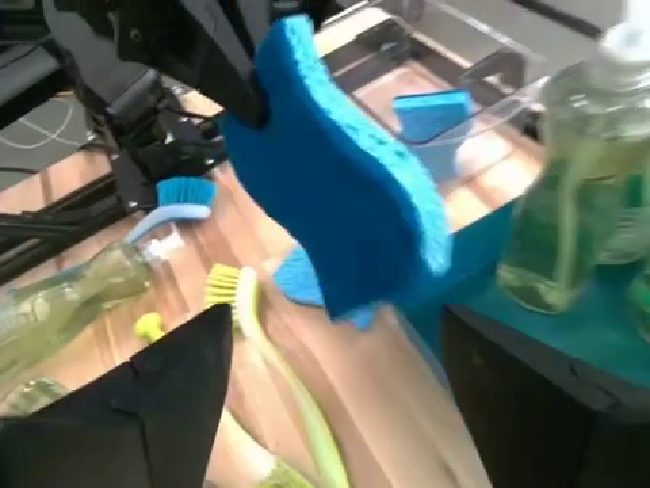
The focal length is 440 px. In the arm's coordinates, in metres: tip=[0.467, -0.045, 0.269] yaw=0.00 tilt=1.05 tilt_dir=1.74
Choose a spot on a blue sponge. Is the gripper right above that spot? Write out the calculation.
Blue sponge: pixel (429, 109)
Spot straight below the gripper: below the picture
Offset right in the picture ~ 0.062 m
Offset up in the picture ~ 0.285 m
Picture right, in the arm's axes = (cos(yaw), sin(yaw)) = (cos(0.00), sin(0.00)) = (1.000, 0.000)
Picture up, in the arm's axes = (-sin(yaw), cos(yaw)) = (0.000, 1.000)
Move = offset right * picture right + offset up * picture up = 0.062 * (1.000, 0.000) + 0.285 * (0.000, 1.000) = (0.062, 0.285) m
Target = tip + move = (0.467, -0.045) + (0.062, 0.285) = (0.529, 0.240) m
Distance to move = sqrt(0.062**2 + 0.285**2) = 0.292 m
Lined up (within 0.02 m)? 0.292 >= 0.02, so no
